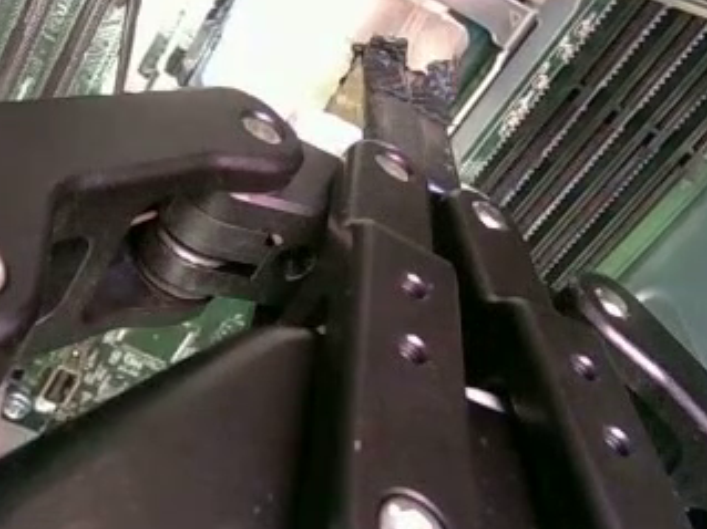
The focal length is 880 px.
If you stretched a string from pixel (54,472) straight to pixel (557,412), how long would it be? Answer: roughly 48 millimetres
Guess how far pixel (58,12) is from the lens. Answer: It's about 169 millimetres away.
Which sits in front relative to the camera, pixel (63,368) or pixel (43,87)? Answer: Pixel (43,87) is nearer the lens.
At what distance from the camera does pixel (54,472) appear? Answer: It's about 63 millimetres away.
